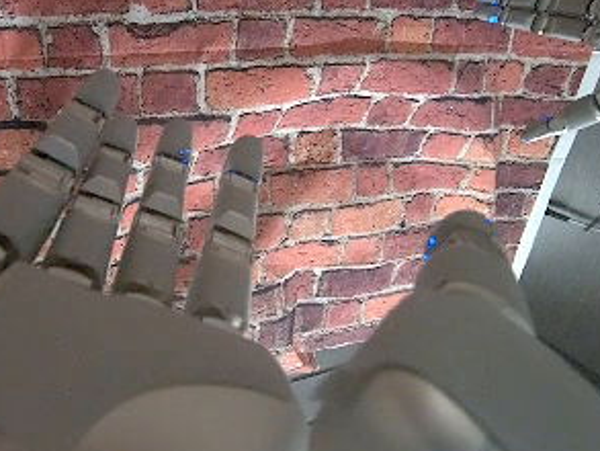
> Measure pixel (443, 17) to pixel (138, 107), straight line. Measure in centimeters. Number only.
57.9
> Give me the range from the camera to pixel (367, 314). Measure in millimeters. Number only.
1102
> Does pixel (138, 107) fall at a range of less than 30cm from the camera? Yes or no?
no
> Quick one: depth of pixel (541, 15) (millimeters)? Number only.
485
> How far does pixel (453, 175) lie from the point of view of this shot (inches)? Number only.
43.2
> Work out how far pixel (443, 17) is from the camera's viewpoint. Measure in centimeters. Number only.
89.6
